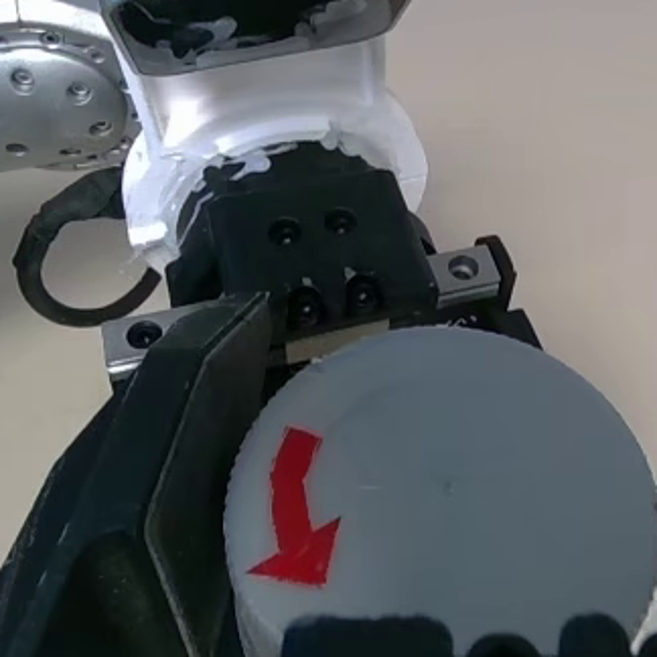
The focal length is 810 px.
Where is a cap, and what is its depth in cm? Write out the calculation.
Position in the image: (445, 499)
Endpoints: (226, 546), (644, 456)
Apparent size = √((644 − 226)² + (546 − 456)²) = 428 px
Physical size ≈ 5.1 cm
Distance from the camera = focal length × physical size / apparent size = 810 × 5.1 / 428 = 9.7 cm
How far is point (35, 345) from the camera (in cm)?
37.6
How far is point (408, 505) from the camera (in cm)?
9.2
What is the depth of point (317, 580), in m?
0.086
